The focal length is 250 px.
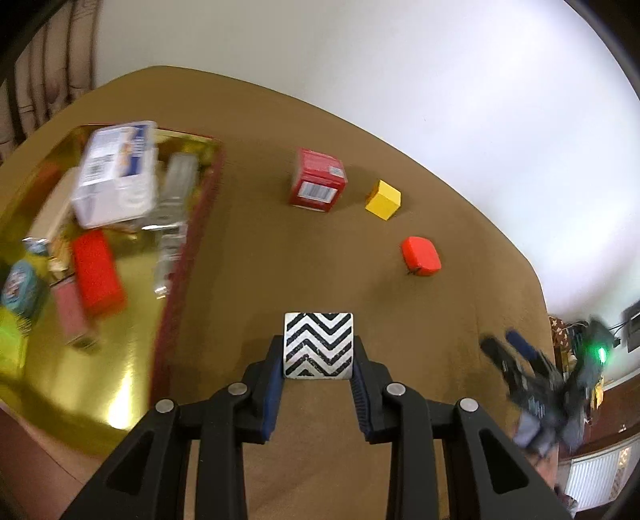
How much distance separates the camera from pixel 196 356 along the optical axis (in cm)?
15.0

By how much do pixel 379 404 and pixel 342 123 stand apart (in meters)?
0.453

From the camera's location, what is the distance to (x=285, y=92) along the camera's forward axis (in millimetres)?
387

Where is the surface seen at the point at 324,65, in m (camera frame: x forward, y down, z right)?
(0.320, -0.371, 0.014)

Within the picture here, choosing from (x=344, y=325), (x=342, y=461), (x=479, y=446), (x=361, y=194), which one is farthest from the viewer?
(x=361, y=194)

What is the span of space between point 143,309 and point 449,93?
48.4cm

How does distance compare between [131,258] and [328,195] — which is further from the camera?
[328,195]

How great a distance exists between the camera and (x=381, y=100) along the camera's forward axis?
0.338 m

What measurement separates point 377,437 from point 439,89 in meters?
0.447

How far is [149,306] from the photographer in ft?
0.490

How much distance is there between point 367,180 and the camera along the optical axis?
0.324 metres

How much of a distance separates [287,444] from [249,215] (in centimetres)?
19.7

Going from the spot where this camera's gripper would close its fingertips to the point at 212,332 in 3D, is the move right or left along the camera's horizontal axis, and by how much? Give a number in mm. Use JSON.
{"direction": "left", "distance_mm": 75}

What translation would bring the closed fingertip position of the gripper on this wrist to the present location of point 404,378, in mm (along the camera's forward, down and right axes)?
(70, 62, 81)

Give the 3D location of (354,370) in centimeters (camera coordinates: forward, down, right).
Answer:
(9.3, 3.9, 1.5)

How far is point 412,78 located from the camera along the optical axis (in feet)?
0.920

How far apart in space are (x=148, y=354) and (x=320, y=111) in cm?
46.2

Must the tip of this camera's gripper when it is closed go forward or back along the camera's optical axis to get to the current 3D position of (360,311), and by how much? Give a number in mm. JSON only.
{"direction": "forward", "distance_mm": 88}

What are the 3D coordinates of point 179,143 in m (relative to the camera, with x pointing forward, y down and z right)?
(0.173, -0.118, -0.124)

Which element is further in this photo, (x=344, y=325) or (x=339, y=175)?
(x=339, y=175)

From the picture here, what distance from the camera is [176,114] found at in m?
0.265

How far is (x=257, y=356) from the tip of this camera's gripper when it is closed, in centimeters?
6.1

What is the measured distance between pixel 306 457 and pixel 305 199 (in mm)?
232

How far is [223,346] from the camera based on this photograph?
0.161 meters

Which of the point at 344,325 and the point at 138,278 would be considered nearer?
the point at 344,325

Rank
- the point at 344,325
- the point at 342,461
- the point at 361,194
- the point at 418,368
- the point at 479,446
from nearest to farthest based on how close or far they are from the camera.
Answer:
the point at 479,446 → the point at 344,325 → the point at 342,461 → the point at 418,368 → the point at 361,194

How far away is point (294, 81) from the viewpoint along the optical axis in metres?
0.362
